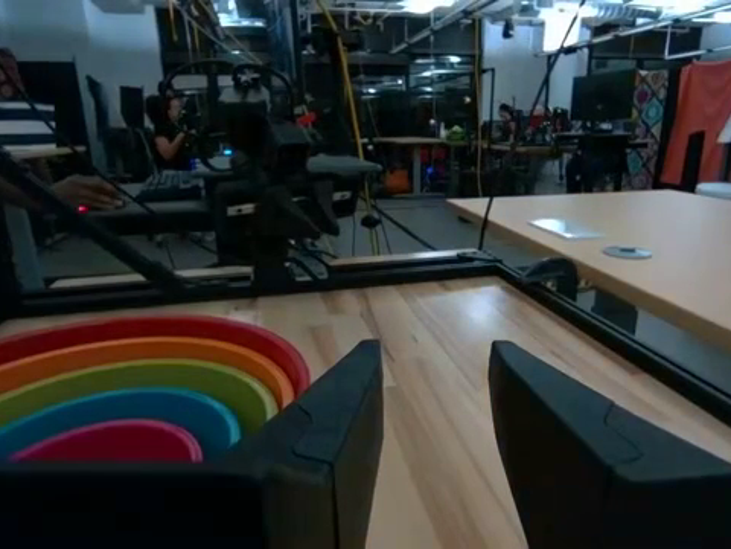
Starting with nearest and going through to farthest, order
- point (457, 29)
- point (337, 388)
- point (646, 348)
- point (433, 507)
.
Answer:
point (337, 388) → point (433, 507) → point (646, 348) → point (457, 29)

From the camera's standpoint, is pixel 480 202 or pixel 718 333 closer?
pixel 718 333

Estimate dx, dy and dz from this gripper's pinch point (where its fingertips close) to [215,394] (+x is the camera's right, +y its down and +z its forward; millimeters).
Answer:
(-111, 58, 213)

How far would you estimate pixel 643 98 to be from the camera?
4245 mm

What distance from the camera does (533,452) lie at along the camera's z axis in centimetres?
8.0

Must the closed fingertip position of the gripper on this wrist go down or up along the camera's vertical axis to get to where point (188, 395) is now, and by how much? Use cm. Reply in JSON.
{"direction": "down", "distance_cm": 5.8}

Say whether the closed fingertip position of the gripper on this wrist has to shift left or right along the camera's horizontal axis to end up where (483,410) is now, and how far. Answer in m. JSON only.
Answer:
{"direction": "right", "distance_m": 0.089}

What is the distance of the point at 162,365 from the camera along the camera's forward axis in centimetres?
33.7

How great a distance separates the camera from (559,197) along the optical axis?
1429mm

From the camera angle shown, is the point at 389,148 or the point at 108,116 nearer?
the point at 108,116

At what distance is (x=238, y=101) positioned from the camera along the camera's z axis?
0.594 meters

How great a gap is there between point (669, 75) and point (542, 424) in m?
4.873

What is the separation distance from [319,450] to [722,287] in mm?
733

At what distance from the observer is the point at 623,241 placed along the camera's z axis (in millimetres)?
889

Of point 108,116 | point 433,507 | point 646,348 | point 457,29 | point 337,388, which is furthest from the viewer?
point 457,29

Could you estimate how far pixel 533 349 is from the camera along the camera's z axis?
0.546 metres

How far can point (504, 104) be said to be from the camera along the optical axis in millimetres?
5449

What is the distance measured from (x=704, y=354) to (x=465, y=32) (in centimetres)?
557.8

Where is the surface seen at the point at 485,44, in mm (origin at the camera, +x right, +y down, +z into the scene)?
(1311, -2507, 5372)

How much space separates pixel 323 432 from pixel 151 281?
2.330ft

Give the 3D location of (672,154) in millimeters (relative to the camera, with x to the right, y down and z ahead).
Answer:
(2448, -953, 3831)

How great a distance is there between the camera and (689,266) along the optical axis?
721 millimetres

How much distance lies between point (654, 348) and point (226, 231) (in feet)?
1.596

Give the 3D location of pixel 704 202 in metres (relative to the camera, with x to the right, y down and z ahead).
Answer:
(0.920, -0.196, 1.298)

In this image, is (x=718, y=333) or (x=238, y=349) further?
(x=718, y=333)

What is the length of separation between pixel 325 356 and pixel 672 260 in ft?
1.884

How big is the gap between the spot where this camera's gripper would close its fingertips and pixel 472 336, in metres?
0.490
